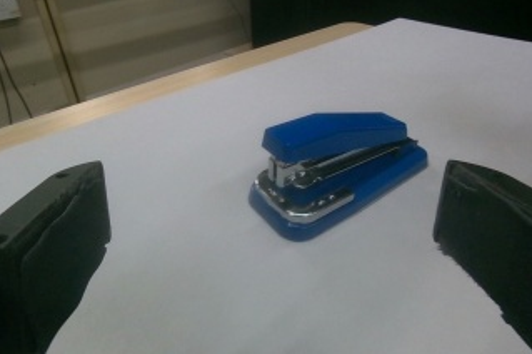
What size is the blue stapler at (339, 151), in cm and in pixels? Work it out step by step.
True size ≈ 11.5 cm
Edges: (254, 208), (390, 118)
Apparent size = √((390 - 254)² + (208 - 118)²) = 163 px
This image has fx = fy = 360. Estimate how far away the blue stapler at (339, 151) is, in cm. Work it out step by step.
Depth = focal length × true size / apparent size = 360 × 11.5 / 163 = 25.4 cm
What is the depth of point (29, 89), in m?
1.283
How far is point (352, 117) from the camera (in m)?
0.239
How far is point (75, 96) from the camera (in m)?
1.408
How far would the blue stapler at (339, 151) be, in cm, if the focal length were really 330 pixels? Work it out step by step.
Depth = focal length × true size / apparent size = 330 × 11.5 / 163 = 23.3 cm
